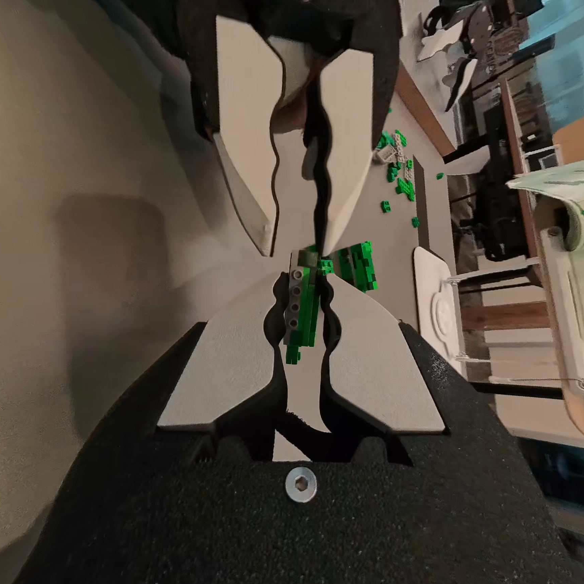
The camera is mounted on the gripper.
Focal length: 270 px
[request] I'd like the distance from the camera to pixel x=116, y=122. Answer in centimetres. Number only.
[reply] 16.5
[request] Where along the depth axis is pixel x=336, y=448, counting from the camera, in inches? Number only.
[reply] 8.2
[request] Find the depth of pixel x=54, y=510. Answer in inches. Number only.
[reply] 2.0
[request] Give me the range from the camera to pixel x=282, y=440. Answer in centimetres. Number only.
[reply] 20.7
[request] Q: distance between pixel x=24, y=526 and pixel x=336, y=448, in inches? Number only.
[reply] 6.9
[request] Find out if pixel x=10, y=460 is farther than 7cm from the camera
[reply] Yes.
